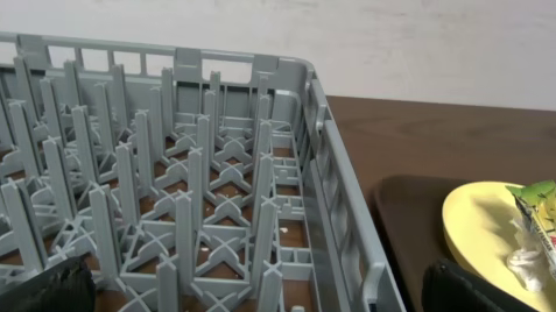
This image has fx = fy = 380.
- Which side, right or left, should the arm veer to avoid clipping the yellow plate @ x=480, y=211?
- left
- Which way should I slide the picture under the crop box to centre the yellow plate @ x=480, y=211, left or right?
- left
